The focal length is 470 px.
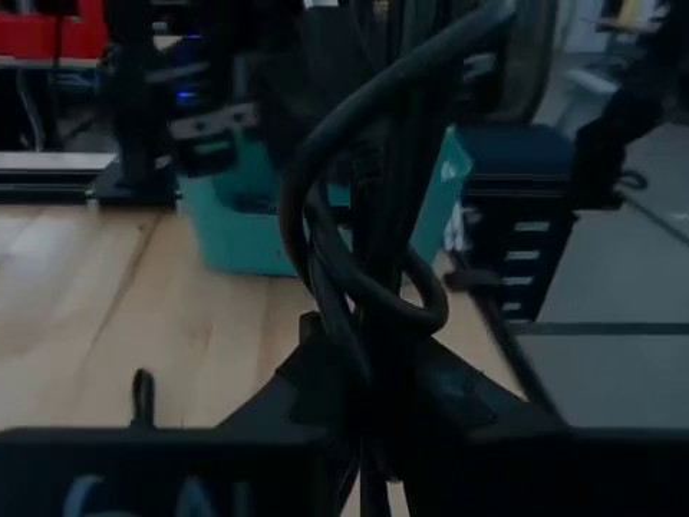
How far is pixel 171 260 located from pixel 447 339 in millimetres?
301

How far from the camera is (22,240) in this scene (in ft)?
1.711

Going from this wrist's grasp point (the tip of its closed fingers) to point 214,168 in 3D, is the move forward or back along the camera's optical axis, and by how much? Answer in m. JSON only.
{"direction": "forward", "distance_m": 0.150}

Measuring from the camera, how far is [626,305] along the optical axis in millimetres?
2132

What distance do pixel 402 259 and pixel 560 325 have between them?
206.9 cm

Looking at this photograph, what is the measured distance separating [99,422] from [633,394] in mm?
1837

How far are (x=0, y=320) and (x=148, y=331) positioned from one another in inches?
5.32

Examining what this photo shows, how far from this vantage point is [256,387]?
1.156ft

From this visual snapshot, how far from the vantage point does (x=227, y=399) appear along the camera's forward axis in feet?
1.113

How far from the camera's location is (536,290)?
0.743 metres

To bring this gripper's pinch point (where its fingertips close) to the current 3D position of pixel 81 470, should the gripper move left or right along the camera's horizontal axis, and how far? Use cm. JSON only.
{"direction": "left", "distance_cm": 2.6}

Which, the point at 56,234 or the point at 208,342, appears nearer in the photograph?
the point at 208,342

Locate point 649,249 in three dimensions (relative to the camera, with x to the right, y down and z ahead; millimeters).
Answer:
(1695, -51, 2622)

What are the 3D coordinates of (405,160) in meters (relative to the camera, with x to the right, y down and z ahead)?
(0.012, -0.020, 0.095)

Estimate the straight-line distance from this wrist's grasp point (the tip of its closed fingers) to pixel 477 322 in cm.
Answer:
35.2

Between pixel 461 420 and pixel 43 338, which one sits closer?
pixel 461 420

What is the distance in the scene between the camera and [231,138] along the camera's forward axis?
0.244 metres

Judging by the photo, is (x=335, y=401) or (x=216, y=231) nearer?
(x=335, y=401)

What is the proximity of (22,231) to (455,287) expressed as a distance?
0.505m

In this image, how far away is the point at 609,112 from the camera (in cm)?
61.7

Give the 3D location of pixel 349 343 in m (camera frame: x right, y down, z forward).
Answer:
(0.001, 0.017, 0.095)

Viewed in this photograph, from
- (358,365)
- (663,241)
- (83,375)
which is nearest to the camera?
(358,365)

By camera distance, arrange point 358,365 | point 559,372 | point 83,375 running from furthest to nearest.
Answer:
point 559,372 > point 83,375 > point 358,365

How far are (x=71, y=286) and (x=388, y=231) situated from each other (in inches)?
17.69

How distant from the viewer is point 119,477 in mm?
34

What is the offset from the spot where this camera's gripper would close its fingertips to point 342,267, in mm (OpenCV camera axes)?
(-7, -18, -10)

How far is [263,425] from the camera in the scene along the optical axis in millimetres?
59
